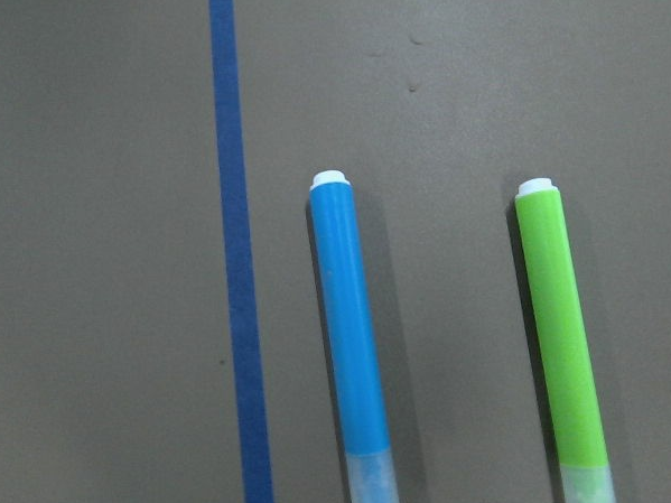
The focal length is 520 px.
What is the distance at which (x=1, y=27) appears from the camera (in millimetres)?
215

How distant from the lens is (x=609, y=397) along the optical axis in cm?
18.3

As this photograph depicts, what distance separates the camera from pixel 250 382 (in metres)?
0.18

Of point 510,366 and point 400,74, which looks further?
point 400,74

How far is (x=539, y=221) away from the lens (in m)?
0.18

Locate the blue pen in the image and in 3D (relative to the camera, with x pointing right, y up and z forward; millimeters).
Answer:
(350, 336), at (5, -29, 174)

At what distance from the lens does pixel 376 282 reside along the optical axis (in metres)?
0.19

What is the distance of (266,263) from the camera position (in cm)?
19.4

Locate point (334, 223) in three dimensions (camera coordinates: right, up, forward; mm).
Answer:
(0, 10, 182)

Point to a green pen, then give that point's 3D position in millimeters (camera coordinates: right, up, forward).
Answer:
(562,336), at (76, -29, 175)

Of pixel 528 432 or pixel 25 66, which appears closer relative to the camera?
pixel 528 432

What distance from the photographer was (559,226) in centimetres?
18.1

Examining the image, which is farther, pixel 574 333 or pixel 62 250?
pixel 62 250

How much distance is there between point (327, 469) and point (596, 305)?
0.11 metres

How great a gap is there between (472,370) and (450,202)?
6.2cm

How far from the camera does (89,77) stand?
210mm

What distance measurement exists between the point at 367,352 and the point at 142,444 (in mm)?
86

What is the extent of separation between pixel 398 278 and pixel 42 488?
146 mm

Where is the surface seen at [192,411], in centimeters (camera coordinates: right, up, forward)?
(-5.1, -5.7, 18.4)
